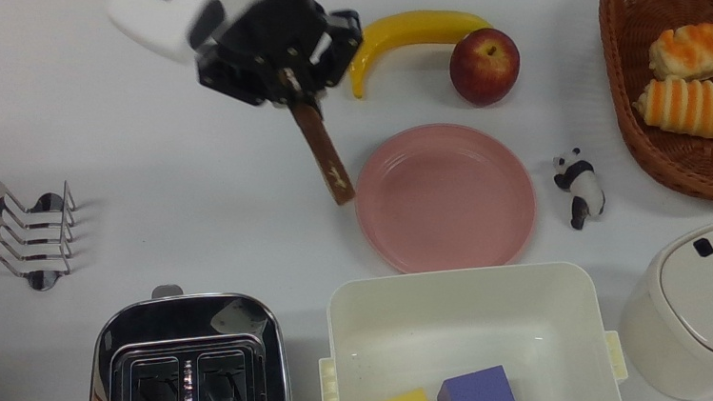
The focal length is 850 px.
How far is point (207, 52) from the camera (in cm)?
64.0
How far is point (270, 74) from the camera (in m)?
0.64
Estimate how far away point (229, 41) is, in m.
0.58
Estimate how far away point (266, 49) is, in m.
0.58
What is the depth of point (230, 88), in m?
0.66
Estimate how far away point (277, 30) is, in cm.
57.4
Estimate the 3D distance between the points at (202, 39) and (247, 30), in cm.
5.3
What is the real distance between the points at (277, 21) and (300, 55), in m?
0.06
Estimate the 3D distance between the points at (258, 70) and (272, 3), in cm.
8.7
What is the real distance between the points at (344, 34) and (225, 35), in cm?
9.5
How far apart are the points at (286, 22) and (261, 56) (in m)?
0.05
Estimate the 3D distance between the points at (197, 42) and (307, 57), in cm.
13.3
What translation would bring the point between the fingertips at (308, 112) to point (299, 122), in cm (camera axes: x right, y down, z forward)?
-0.7, 1.0, -0.9
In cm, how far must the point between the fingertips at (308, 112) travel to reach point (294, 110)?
2.6
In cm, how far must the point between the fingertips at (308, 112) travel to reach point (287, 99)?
4.3
